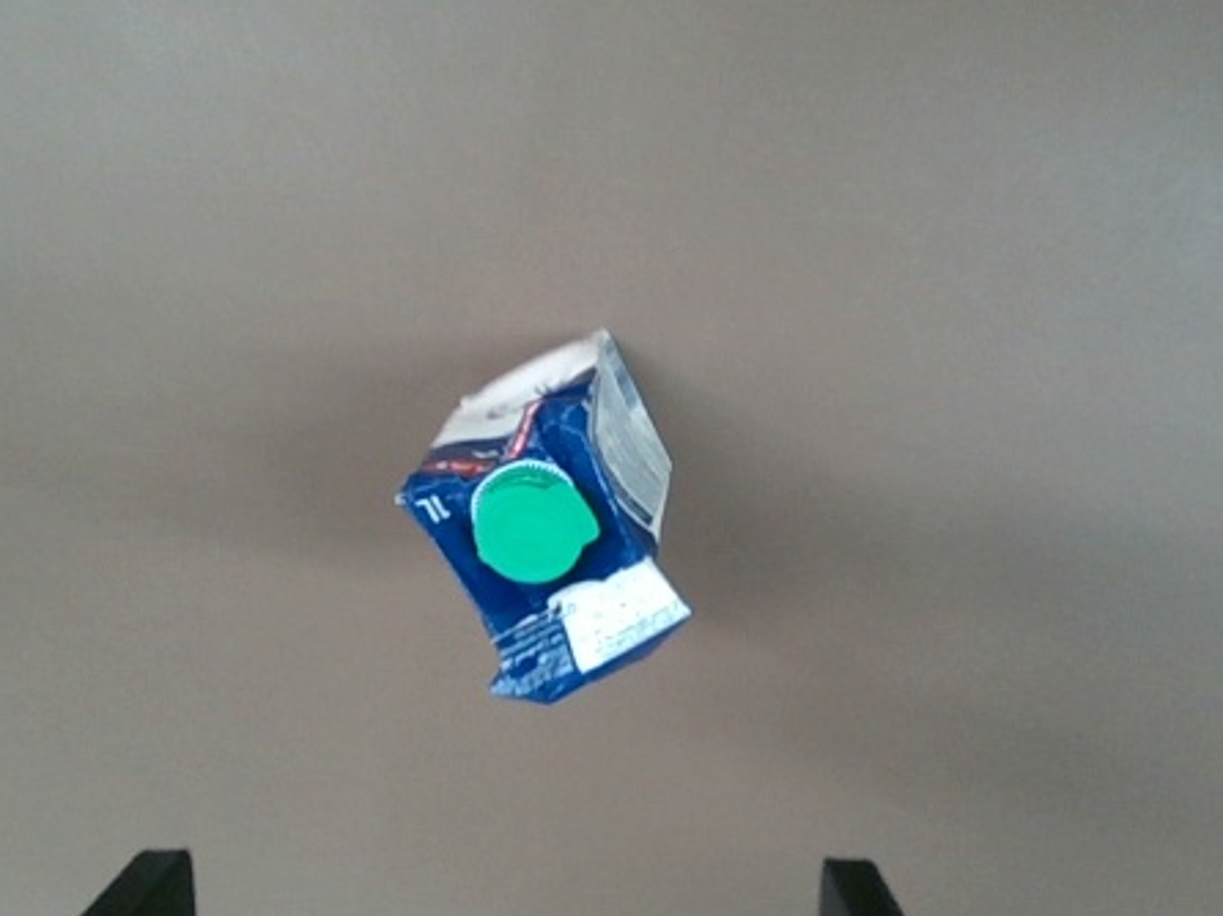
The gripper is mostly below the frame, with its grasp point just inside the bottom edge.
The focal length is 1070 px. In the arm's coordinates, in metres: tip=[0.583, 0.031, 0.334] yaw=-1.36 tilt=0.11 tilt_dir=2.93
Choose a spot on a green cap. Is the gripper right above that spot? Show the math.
Green cap: pixel (536, 522)
Where the gripper would land: (567, 602)
Offset right in the picture ≈ -0.008 m
Offset up in the picture ≈ 0.024 m
Picture right, in the arm's axes = (cos(yaw), sin(yaw)) = (cos(-1.36), sin(-1.36)) = (0.209, -0.978)
Picture up, in the arm's axes = (-sin(yaw), cos(yaw)) = (0.978, 0.209)
Move = offset right · picture right + offset up · picture up = -0.008 · (0.209, -0.978) + 0.024 · (0.978, 0.209) = (0.022, 0.013) m
Goal = tip + move = (0.583, 0.031) + (0.022, 0.013) = (0.605, 0.044) m
Distance to move = √(0.022² + 0.013²) = 0.026 m
Lined up (within 0.02 m)? 0.026 ≥ 0.02, so no
